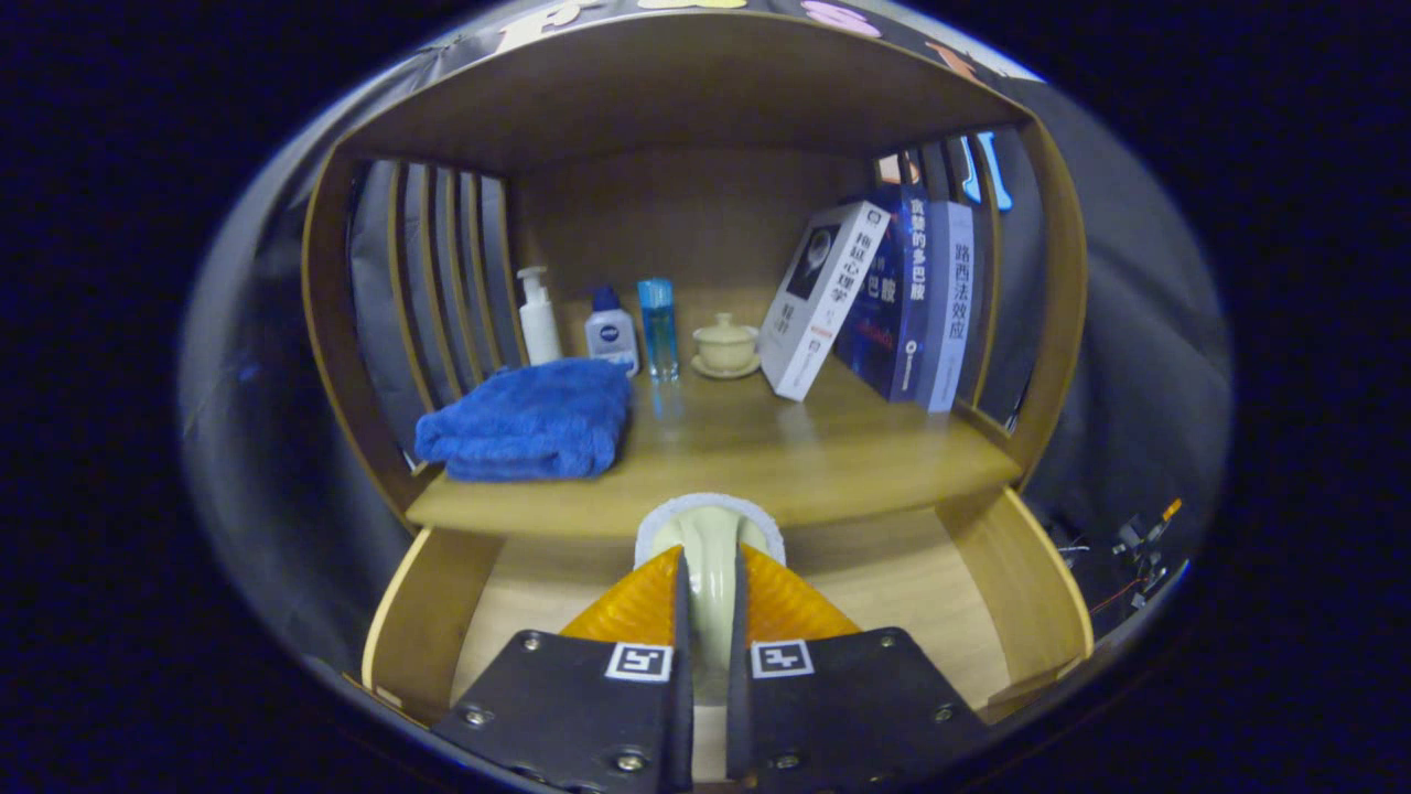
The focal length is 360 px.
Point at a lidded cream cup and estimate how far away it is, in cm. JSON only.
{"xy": [725, 344], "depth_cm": 40.3}
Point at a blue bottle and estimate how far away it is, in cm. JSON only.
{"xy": [657, 314], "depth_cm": 39.5}
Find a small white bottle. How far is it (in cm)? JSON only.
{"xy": [611, 330], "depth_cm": 42.1}
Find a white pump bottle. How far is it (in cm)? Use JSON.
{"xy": [538, 319], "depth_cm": 39.8}
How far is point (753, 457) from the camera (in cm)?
28.9
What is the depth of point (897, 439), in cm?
30.0
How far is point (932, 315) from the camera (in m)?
0.303
